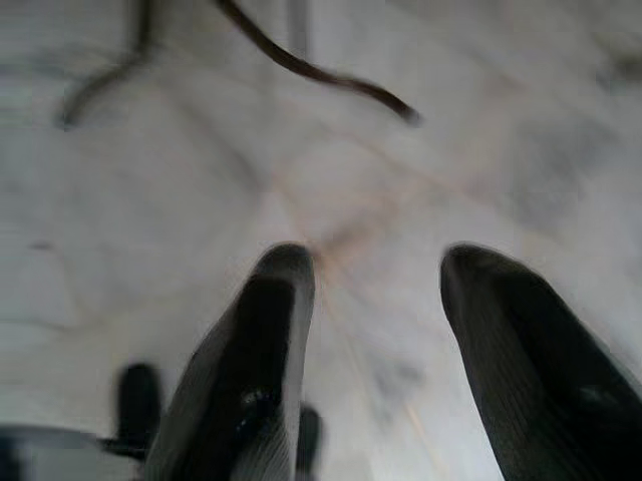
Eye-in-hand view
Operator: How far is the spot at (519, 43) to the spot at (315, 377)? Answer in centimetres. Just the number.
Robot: 75.1
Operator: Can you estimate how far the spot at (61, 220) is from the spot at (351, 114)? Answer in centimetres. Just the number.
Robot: 60.9
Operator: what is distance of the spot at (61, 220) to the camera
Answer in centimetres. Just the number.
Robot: 79.8
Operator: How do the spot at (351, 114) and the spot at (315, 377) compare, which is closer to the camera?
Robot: spot at (315, 377)
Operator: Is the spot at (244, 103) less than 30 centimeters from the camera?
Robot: no
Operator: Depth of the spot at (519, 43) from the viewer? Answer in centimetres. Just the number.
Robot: 80.4
